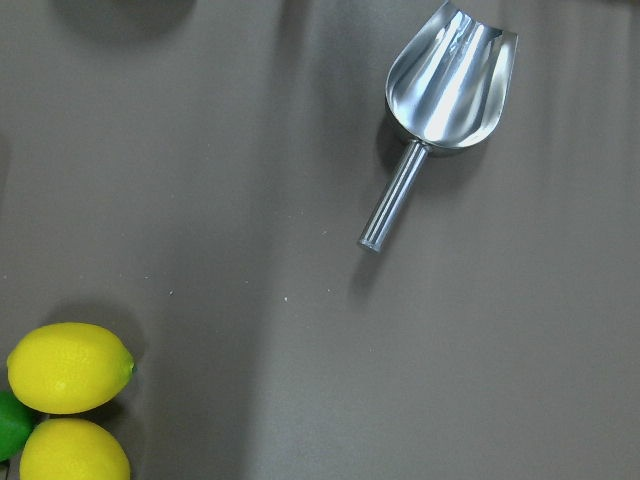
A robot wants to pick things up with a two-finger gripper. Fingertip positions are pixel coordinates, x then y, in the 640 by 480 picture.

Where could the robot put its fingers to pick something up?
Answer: [[74, 421], [81, 308]]

